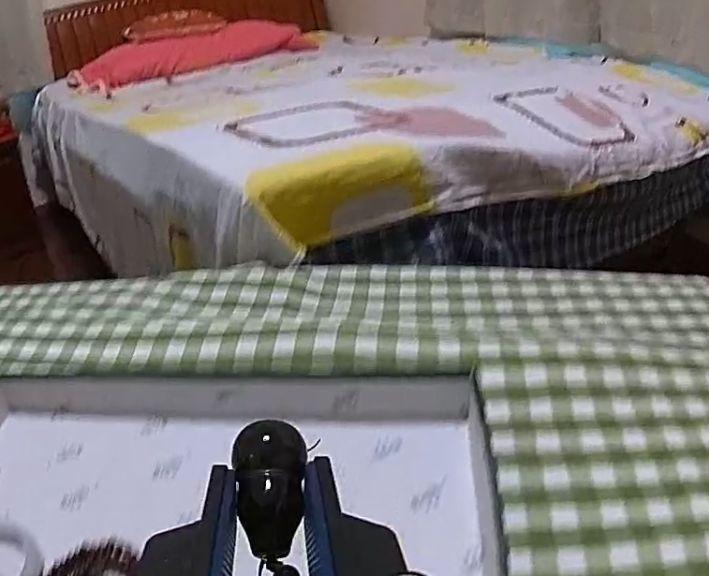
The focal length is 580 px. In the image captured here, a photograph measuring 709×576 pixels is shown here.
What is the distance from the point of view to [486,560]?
240 millimetres

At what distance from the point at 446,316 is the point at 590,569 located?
0.28 m

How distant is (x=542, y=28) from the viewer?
169.3cm

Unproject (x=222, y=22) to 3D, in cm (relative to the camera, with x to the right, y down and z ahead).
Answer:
(-50.7, -111.5, 215.9)

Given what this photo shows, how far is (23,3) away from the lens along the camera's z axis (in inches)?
74.26

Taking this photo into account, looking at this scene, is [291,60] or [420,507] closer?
[420,507]

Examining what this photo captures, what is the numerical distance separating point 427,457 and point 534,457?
6.3 cm

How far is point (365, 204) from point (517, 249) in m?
0.28

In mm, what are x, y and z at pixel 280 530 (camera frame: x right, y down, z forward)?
(-14, 50, 110)

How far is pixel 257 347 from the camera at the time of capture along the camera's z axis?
40.9cm

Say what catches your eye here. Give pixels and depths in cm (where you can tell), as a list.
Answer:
- dark reddish bead bracelet [79, 575]
- glossy black rounded pendant [269, 477]: 11.4 cm

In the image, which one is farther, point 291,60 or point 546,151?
point 291,60

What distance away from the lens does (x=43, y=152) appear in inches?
80.89

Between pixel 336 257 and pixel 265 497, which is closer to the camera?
pixel 265 497

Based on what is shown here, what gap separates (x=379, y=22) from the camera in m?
2.49

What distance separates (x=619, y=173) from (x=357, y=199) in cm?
54.1

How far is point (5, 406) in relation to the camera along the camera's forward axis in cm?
35.7

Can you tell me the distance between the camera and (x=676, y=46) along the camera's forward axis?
1.34m
